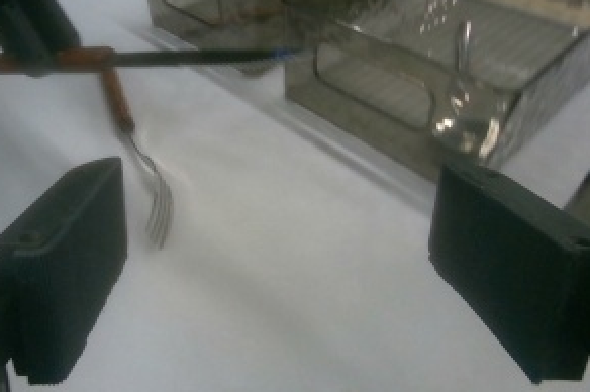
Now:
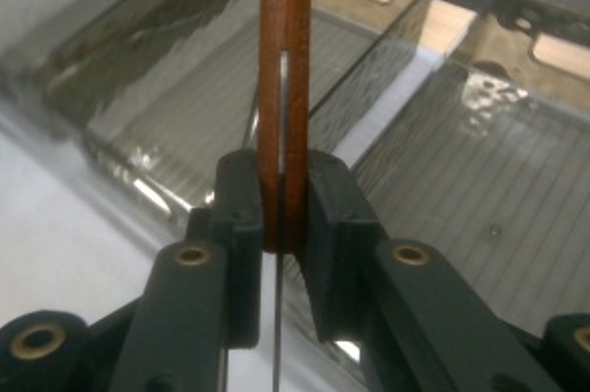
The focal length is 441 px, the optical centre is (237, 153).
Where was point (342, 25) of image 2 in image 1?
[534, 17]
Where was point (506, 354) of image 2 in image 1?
on the gripper
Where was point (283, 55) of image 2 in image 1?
moved
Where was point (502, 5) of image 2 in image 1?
out of view
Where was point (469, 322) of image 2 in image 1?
on the gripper
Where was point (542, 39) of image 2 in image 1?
out of view
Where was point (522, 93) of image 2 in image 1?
out of view
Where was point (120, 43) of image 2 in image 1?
out of view
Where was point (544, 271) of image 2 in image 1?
out of view
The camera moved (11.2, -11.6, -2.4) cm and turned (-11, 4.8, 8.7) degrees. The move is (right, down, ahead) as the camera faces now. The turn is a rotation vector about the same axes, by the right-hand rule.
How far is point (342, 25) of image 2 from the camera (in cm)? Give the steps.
Same point in image 1: (534, 17)
Lens distortion: small
Without the rotation = (534, 17) rotated by (11, -4.8, -8.7) degrees = (476, -117)
Disparity in y = -117 - 25 = -142 px
Pixels from centre = -117 - 153 = -270 px
Depth = (focal length · move down - pixels from centre · move ahead) / disparity = (441 · (-11.6) - (-270) · (-2.4)) / (-142) = (-5115.6 - 648) / (-142) = -5763.6 / (-142) = 40.6 cm
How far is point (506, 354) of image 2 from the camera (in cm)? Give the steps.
Same point in image 1: it moves with the camera, so can't triangulate
Depth by eye ≈ 4.9 cm
